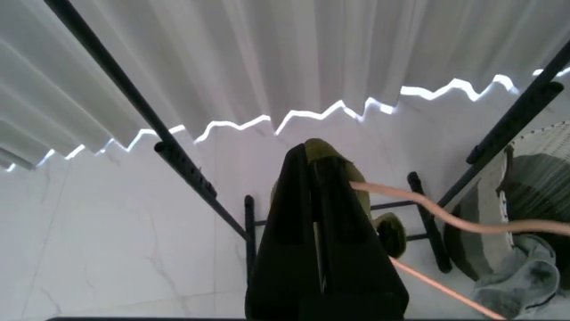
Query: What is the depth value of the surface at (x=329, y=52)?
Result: 118.2 centimetres
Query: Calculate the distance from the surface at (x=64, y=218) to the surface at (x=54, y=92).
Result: 59.8 centimetres
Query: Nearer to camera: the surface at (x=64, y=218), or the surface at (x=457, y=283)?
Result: the surface at (x=457, y=283)
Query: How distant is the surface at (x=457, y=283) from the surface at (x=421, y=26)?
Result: 97.8 centimetres
